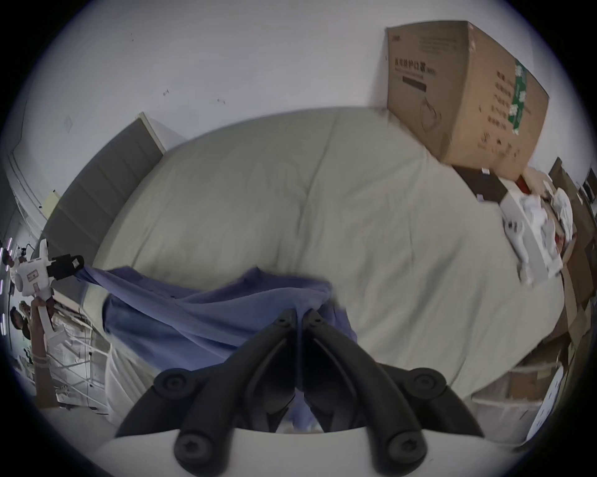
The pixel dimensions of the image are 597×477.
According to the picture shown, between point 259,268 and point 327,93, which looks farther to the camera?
point 327,93

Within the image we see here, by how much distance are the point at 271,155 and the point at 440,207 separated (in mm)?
506

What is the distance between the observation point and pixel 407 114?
21.74 inches

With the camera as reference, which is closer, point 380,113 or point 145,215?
point 145,215

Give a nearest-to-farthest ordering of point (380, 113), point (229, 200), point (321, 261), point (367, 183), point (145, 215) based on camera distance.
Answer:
point (321, 261), point (367, 183), point (229, 200), point (145, 215), point (380, 113)

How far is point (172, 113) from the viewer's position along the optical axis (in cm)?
75.2

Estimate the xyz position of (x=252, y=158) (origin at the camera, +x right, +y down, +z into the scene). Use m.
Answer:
(-0.154, -0.267, 0.539)

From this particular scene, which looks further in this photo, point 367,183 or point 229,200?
point 229,200

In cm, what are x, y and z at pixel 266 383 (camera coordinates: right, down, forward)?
(-1.3, 5.6, 5.3)

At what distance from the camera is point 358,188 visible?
38.1 cm

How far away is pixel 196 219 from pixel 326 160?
393 mm

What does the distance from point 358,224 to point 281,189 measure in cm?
20.4

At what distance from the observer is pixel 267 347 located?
65 millimetres

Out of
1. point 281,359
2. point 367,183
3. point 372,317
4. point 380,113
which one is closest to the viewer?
point 281,359

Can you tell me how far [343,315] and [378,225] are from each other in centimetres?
18.4

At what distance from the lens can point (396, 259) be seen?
0.913ft

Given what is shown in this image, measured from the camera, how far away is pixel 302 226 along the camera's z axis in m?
0.343

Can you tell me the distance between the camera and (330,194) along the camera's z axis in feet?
1.257

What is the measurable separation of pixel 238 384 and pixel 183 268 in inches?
14.95

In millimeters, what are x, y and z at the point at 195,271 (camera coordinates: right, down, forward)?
(-218, 70, 329)

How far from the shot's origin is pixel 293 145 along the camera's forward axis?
1.788 feet

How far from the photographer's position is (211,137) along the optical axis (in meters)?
0.795

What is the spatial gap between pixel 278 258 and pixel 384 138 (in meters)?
0.548
